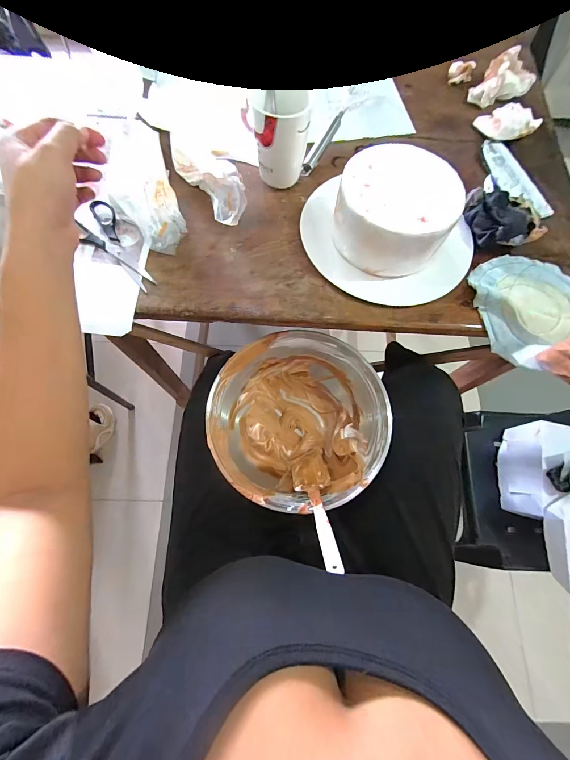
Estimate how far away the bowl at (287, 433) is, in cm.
47.5
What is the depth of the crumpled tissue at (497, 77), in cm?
54.5
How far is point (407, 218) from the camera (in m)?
0.38
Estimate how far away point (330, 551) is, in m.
0.38
